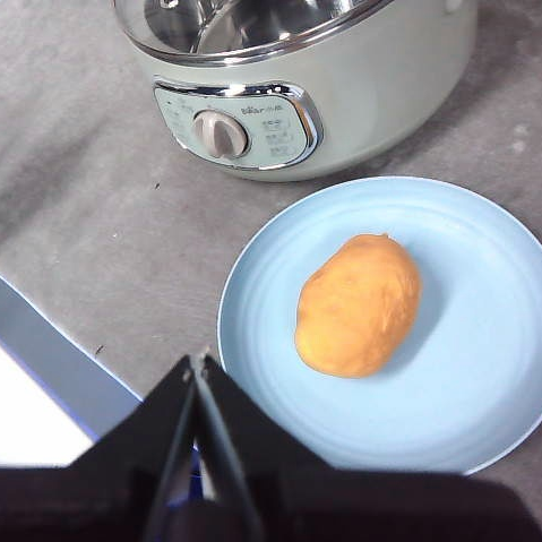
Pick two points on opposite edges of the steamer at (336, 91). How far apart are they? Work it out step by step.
True size ≈ 20.4 cm
Endpoints: (153, 91), (450, 91)
Size in the image = 450 - 153 = 297 px
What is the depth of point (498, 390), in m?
0.29
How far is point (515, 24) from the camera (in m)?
0.40
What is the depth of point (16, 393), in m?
0.42
